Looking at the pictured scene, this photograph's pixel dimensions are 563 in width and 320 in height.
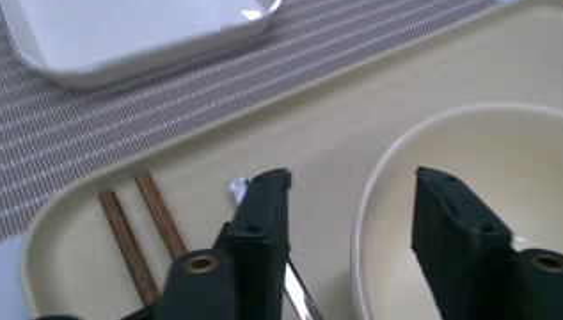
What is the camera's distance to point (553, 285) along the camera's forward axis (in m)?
0.057

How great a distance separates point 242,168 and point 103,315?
83 mm

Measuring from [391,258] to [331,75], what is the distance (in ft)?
0.337

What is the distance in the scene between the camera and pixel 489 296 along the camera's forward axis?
0.069 m

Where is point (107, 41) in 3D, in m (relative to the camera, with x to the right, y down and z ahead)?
(-0.103, -0.070, 0.241)

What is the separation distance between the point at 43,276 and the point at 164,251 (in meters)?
0.043

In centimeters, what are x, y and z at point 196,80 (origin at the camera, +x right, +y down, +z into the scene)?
(-4.8, -4.5, 22.5)

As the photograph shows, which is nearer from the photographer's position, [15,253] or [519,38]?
[15,253]

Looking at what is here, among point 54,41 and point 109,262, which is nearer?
point 109,262

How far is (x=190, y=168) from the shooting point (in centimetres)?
18.7

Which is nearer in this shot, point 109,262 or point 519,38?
point 109,262

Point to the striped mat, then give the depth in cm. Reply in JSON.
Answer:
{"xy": [16, 132], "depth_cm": 20.0}

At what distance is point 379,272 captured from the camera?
15.6 cm

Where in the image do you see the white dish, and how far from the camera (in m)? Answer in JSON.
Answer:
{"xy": [126, 13], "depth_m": 0.259}

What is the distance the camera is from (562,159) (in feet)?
0.506

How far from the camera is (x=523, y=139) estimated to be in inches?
6.12

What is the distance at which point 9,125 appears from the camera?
0.667 feet

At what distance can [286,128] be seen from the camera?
20.3 centimetres

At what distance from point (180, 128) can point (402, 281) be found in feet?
0.431
